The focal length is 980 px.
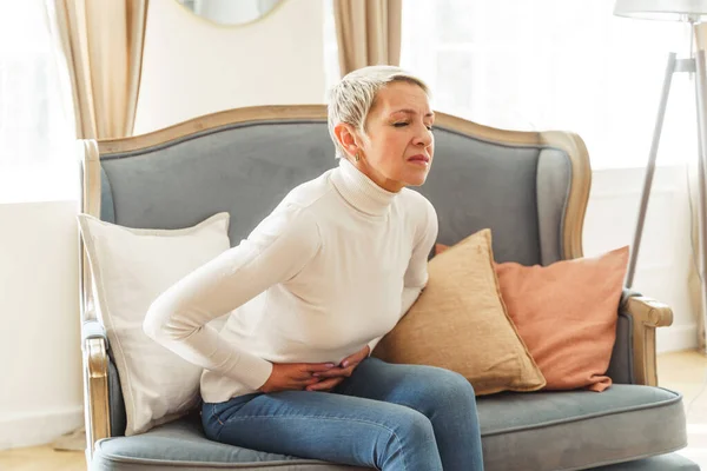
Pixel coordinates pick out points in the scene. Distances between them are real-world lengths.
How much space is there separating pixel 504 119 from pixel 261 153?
1.84 meters

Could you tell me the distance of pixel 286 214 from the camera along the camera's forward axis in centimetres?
196

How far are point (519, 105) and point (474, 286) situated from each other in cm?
189

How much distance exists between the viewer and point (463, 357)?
2.33 meters

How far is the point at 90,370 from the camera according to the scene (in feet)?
6.56

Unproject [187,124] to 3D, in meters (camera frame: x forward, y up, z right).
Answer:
(2.58, 0.29, -0.43)

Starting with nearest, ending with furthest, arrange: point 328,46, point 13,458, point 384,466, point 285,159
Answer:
1. point 384,466
2. point 285,159
3. point 13,458
4. point 328,46

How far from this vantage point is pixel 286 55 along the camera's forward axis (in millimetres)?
3486

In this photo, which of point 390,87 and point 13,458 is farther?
point 13,458

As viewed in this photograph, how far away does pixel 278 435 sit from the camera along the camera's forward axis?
1.93 m

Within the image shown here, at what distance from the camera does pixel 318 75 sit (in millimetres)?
3537

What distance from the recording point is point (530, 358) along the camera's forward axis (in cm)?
238

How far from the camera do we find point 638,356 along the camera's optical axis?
95.7 inches

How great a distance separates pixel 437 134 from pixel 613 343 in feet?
2.45

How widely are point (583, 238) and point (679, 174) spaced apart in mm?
592

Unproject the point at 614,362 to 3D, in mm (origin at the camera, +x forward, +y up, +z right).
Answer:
(2482, -320, 660)

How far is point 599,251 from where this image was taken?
4215 mm

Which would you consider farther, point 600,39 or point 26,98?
point 600,39

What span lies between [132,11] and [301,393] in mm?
1641

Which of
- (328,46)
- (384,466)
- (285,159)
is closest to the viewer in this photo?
(384,466)

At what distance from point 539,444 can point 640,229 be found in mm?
1740

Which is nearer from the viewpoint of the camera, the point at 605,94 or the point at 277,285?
the point at 277,285

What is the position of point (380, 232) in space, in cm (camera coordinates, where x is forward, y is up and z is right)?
(207, 1, 6)
